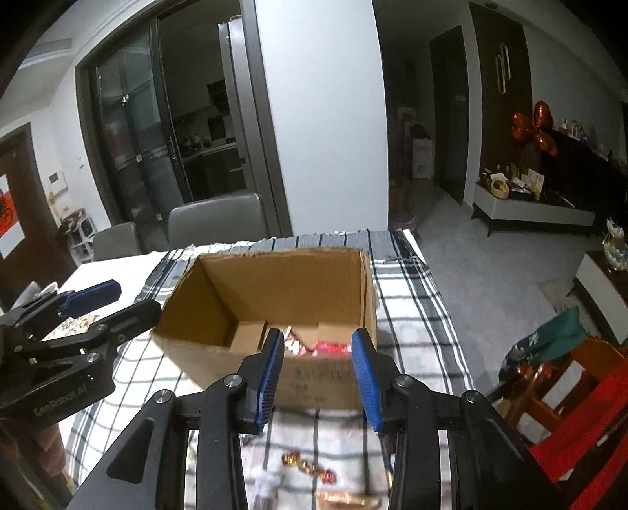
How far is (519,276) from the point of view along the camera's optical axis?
53.46 inches

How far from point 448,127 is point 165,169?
2.97m

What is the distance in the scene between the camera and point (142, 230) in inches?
64.89

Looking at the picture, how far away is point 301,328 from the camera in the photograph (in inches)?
14.85

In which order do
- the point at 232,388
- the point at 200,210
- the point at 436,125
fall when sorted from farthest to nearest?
the point at 436,125 > the point at 200,210 > the point at 232,388

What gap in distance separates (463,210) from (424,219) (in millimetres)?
588

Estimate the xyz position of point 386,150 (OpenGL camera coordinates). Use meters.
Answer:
(0.369, 0.643, -1.153)

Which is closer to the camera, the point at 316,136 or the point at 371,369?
the point at 371,369

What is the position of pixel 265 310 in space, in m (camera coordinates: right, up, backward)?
(-0.081, -0.063, -0.370)

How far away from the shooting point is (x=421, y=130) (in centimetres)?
273.0

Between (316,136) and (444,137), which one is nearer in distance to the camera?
(316,136)

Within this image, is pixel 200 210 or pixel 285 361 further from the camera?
pixel 200 210

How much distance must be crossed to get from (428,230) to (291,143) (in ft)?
4.61

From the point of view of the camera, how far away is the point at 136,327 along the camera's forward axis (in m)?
0.11

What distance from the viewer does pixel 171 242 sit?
71.2 centimetres

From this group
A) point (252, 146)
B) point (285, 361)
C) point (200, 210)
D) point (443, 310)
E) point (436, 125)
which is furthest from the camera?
point (436, 125)

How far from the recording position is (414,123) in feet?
8.91

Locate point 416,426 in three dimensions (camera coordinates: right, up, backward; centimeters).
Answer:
(2.9, -4.6, -5.7)

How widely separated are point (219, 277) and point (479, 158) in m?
2.43

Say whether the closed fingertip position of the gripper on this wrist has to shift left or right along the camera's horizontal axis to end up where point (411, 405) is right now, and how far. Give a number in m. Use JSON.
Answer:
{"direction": "right", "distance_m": 0.029}

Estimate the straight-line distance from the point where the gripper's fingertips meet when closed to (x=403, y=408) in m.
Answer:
0.07

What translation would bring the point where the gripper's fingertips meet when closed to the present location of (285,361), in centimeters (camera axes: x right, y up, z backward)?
(-2.7, -3.7, -5.6)

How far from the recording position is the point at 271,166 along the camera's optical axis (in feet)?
4.11

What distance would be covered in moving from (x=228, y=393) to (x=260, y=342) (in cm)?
30.9

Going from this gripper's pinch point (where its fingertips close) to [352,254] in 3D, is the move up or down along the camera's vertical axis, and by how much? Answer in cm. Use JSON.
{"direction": "up", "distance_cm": 5.6}

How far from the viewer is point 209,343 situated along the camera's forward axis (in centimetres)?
32.8

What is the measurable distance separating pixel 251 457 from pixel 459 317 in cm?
132.7
